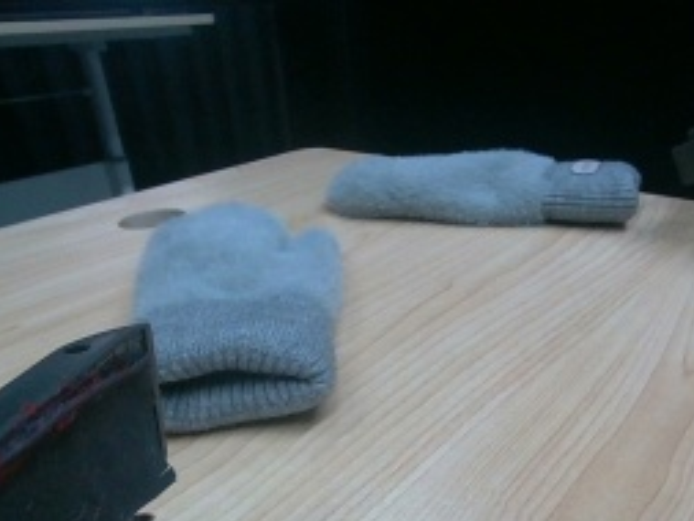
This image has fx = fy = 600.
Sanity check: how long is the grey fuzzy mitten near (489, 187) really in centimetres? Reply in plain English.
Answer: Looks like 21.1 cm.
